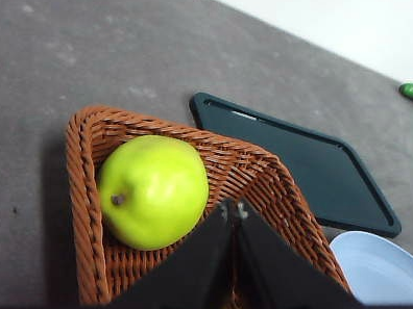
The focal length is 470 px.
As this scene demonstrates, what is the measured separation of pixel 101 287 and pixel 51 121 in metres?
0.20

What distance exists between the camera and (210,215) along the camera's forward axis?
12.1cm

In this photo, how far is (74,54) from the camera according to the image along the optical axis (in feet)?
1.57

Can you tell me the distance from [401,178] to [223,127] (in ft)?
1.08

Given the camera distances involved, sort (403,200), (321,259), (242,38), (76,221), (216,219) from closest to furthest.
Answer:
(216,219) → (76,221) → (321,259) → (403,200) → (242,38)

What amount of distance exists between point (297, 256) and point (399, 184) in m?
0.64

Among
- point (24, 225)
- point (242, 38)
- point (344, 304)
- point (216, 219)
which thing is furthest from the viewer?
point (242, 38)

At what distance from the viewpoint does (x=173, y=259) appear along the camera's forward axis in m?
0.10

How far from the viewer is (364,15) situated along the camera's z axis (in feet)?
3.01

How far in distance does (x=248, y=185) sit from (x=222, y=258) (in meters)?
0.31

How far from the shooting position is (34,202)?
330 mm

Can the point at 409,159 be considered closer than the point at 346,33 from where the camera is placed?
Yes

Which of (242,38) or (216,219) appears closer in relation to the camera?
(216,219)

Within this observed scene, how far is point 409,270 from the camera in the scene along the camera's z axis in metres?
0.50

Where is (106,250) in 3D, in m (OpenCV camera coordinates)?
(-0.064, 0.062, 0.318)

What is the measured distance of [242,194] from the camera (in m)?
0.41

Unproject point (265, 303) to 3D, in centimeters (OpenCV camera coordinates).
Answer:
(1.0, 2.6, 8.5)

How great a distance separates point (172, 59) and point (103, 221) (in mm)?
324

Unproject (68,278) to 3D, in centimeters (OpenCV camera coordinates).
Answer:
(-8.5, 7.6, 30.5)

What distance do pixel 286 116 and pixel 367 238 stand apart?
21.2cm

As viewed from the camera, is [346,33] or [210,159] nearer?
[210,159]

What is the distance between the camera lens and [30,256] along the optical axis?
302 millimetres

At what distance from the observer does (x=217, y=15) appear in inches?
30.34
